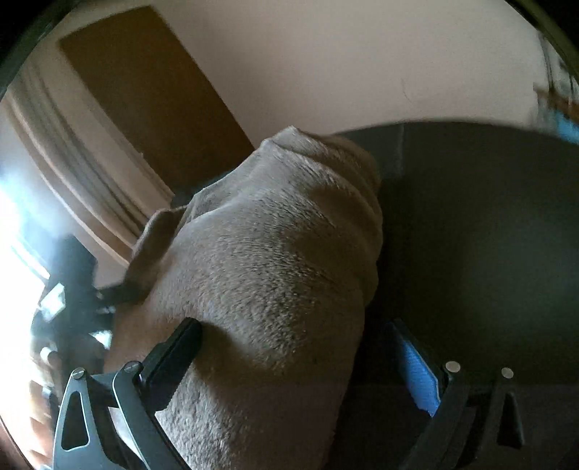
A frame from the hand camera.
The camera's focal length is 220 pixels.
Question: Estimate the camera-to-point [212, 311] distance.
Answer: 9.5 cm

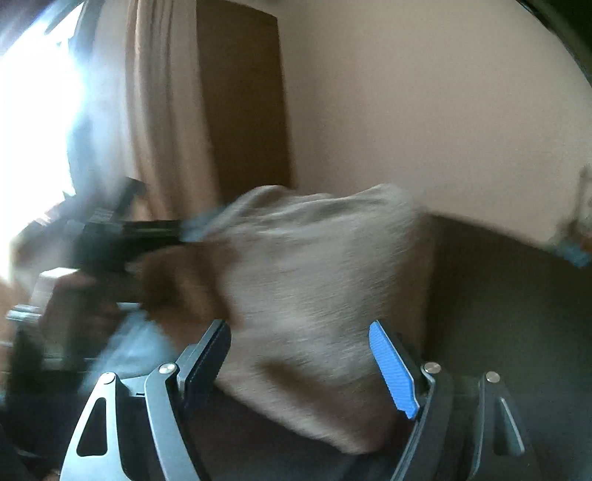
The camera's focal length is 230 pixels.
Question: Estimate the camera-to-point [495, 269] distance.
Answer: 21.2 cm

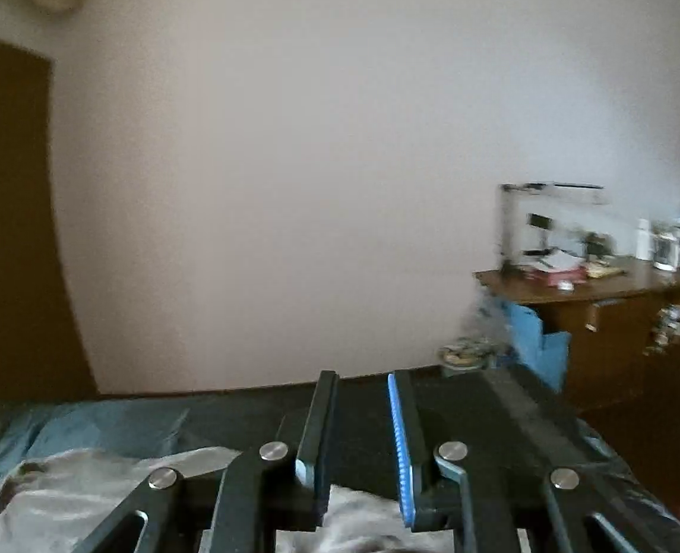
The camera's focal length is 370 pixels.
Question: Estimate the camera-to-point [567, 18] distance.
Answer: 156.5 cm

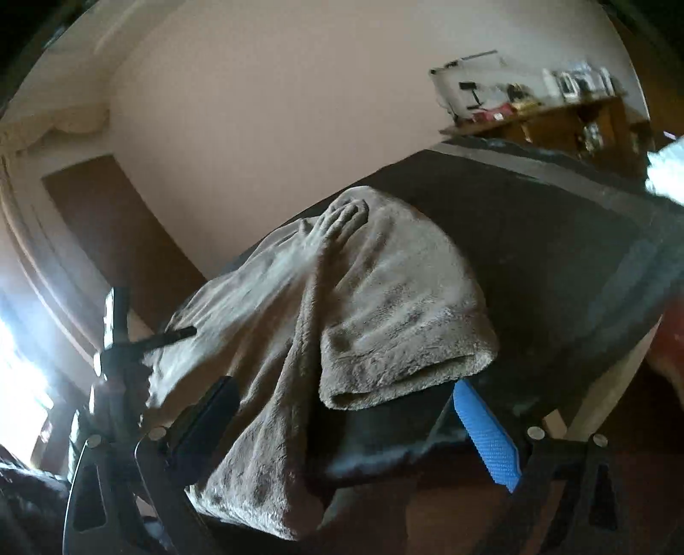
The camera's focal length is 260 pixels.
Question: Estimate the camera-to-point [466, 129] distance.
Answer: 140.3 cm

